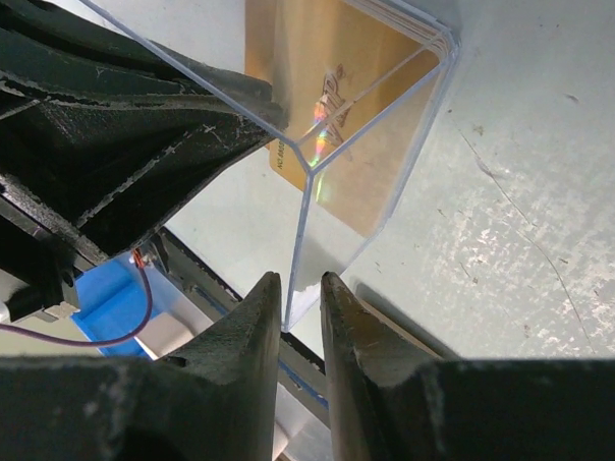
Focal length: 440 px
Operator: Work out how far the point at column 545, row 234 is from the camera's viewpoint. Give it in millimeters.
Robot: Close to 133 millimeters.
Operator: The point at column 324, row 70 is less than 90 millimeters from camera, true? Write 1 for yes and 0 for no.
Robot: 0
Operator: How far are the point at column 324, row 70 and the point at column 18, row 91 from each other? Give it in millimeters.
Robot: ~85 millimeters
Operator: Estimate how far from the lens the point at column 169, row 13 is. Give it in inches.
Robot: It's roughly 7.7 inches from the lens.
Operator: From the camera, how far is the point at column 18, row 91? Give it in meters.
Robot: It's 0.092 meters away.
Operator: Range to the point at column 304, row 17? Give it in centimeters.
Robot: Maybe 13.6 centimeters.
